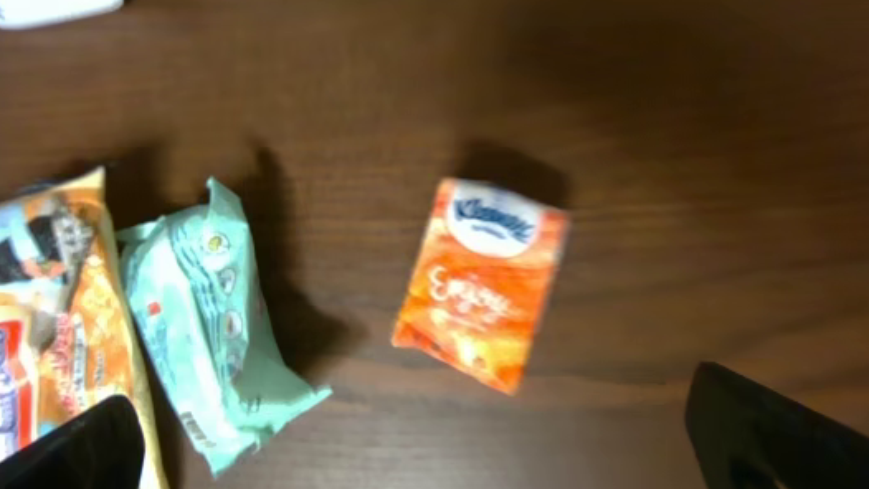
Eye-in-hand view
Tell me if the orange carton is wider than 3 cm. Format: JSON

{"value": true}

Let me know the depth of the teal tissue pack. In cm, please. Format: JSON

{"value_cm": 20.8}

